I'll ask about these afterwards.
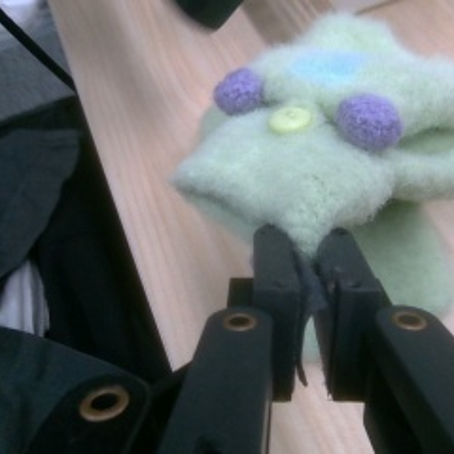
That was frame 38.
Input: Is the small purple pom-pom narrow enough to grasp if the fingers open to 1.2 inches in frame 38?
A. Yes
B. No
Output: A.
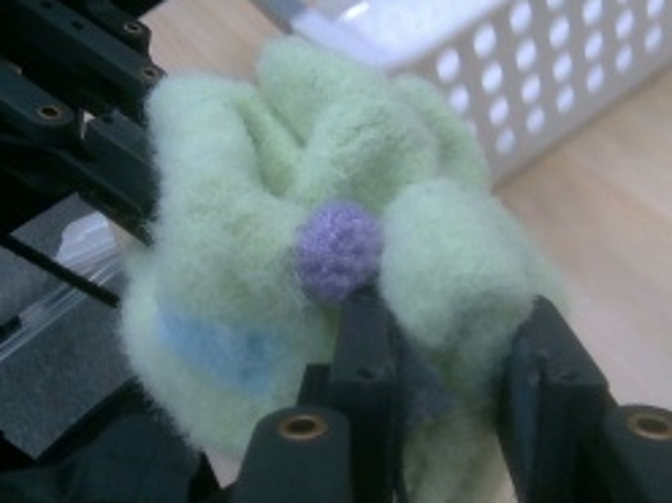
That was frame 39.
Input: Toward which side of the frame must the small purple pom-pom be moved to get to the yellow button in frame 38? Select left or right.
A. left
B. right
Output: A.
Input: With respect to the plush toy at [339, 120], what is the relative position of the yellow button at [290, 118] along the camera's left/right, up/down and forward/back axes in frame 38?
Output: Left 0.4 inches, up 0.0 inches and forward 0.1 inches.
